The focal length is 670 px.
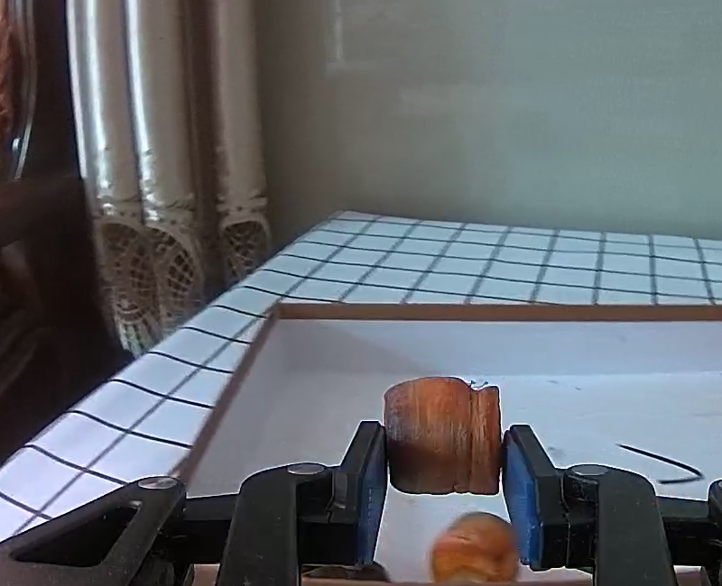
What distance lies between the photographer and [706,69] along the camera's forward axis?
57.2 centimetres

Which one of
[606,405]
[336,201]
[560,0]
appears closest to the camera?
[606,405]

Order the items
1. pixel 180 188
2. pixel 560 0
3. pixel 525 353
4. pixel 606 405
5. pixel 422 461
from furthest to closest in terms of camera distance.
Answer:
1. pixel 180 188
2. pixel 560 0
3. pixel 525 353
4. pixel 606 405
5. pixel 422 461

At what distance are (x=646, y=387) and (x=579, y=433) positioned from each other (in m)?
0.065

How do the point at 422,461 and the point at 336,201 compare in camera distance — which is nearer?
the point at 422,461

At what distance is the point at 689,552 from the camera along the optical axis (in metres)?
0.084

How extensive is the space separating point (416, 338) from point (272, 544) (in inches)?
12.46

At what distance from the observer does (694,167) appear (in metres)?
0.610

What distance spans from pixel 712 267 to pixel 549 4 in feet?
0.998

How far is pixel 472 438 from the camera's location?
0.456 feet

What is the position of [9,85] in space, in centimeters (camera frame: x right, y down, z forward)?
(-43.0, -24.3, 70.8)

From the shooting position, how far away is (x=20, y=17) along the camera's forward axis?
0.684 m

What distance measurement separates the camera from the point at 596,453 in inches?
12.50

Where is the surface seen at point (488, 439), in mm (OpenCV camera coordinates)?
(26, 31, 138)

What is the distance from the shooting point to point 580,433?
0.335 meters

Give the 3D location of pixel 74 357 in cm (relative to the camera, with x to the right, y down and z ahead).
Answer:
(-35.4, 7.9, 77.7)

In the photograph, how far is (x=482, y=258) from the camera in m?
0.591

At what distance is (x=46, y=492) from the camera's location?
311 mm

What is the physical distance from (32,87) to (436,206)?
494mm

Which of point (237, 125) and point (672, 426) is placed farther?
point (237, 125)

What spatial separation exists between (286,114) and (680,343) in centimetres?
53.1

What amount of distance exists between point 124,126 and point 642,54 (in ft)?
1.739
